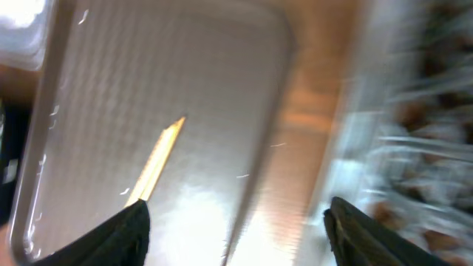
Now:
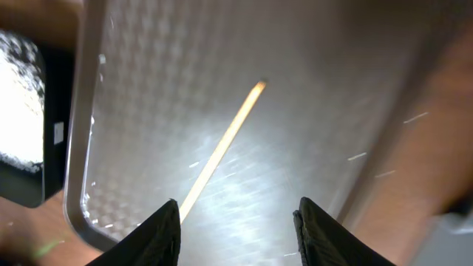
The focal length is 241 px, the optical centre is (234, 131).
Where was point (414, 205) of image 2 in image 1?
[288, 210]
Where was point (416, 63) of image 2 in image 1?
[270, 108]
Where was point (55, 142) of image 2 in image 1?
[6, 182]
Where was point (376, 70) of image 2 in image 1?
[246, 113]
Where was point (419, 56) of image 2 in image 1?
[271, 103]
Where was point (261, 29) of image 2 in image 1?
[168, 88]
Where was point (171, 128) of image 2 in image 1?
[106, 164]
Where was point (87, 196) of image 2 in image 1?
[33, 228]
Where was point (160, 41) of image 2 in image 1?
[98, 97]
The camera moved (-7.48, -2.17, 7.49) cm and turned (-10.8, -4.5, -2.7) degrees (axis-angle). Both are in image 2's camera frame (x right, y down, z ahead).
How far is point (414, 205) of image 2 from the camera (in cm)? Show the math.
Same point in image 1: (288, 210)
Lens distortion: small
Without the rotation = (288, 210) rotated by (10.8, 4.5, 2.7) degrees = (303, 166)
Disparity in x = 303 - 414 = -111 px
Pixels from centre = 303 - 234 = 69 px
Depth = (focal length * move right - pixels from centre * move ahead) / disparity = (241 * (-7.48) - 69 * 7.49) / (-111) = (-1802.68 - 516.81) / (-111) = -2319.49 / (-111) = 20.9 cm
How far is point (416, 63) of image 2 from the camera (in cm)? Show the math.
Same point in image 1: (270, 108)
Lens distortion: small
Without the rotation = (270, 108) rotated by (10.8, 4.5, 2.7) degrees = (294, 62)
Disparity in x = 294 - 416 = -122 px
Pixels from centre = 294 - 234 = 60 px
Depth = (focal length * move right - pixels from centre * move ahead) / disparity = (241 * (-7.48) - 60 * 7.49) / (-122) = (-1802.68 - 449.4) / (-122) = -2252.08 / (-122) = 18.5 cm
